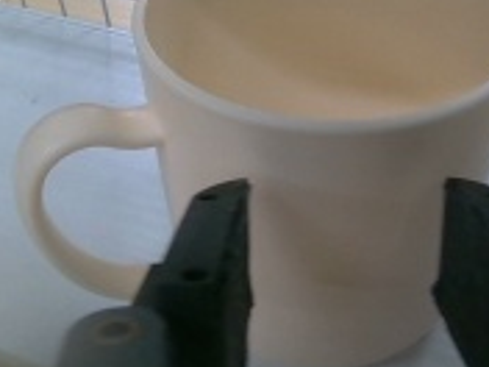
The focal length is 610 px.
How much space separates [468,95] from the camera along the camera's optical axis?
84 millimetres

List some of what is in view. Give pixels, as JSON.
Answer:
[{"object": "cream mug", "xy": [332, 123]}]

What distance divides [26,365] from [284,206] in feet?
0.387

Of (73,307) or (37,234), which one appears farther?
(73,307)

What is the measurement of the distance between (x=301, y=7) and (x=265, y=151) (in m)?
0.090

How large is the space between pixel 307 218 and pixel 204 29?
0.077 meters

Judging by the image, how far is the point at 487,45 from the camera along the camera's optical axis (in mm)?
138

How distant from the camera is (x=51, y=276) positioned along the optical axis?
19.4cm

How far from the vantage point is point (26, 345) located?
6.99 inches

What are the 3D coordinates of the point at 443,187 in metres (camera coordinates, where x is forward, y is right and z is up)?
(0.095, 0.032, -0.001)

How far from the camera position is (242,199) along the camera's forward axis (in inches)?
3.56

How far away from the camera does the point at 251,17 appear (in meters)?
0.165

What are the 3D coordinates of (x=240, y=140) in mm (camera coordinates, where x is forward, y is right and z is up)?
(88, 0, 6)

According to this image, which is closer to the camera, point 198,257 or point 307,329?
point 198,257

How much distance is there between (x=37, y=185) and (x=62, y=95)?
145 millimetres

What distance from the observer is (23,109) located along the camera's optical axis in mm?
253

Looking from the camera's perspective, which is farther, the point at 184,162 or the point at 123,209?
the point at 123,209

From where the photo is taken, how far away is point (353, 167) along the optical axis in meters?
0.087
